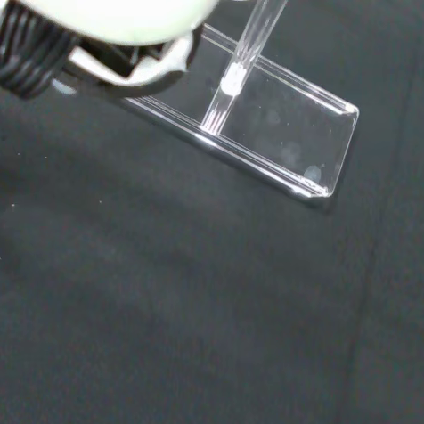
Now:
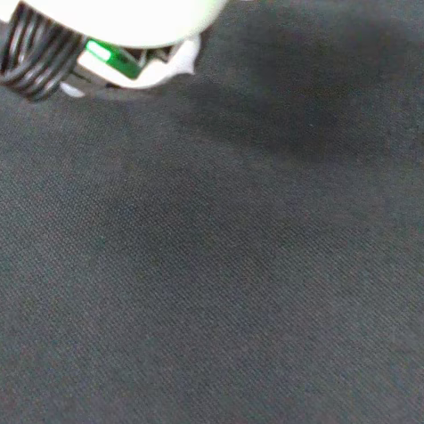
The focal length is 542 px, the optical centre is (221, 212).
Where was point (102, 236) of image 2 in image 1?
[130, 365]
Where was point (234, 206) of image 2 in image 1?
[191, 364]
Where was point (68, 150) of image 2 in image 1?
[120, 314]
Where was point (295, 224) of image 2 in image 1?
[214, 380]
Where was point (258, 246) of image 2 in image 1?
[197, 387]
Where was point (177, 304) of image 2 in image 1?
[158, 407]
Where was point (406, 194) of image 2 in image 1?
[262, 376]
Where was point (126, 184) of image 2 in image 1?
[144, 340]
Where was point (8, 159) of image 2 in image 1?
[91, 312]
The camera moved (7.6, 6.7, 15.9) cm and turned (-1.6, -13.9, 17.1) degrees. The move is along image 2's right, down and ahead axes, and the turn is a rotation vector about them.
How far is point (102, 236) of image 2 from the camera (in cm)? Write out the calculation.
Same point in image 1: (130, 365)
Lens distortion: small
With the camera's turn undone = (130, 365) rotated by (1.6, 13.9, -17.1) degrees = (307, 349)
Parallax in x = 307 - 102 = 205 px
Pixels from centre = 307 - 221 = 86 px
Depth = (focal length * move right - pixels from centre * move ahead) / parallax = (542 * 7.6 - 86 * 15.9) / 205 = (4119.2 - 1367.4) / 205 = 2751.8 / 205 = 13.4 cm
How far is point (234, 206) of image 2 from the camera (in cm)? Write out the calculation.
Same point in image 1: (191, 364)
Lens distortion: small
With the camera's turn undone = (191, 364) rotated by (1.6, 13.9, -17.1) degrees = (367, 334)
Parallax in x = 367 - 234 = 133 px
Pixels from centre = 367 - 221 = 146 px
Depth = (focal length * move right - pixels from centre * move ahead) / parallax = (542 * 7.6 - 146 * 15.9) / 133 = (4119.2 - 2321.4) / 133 = 1797.8 / 133 = 13.5 cm
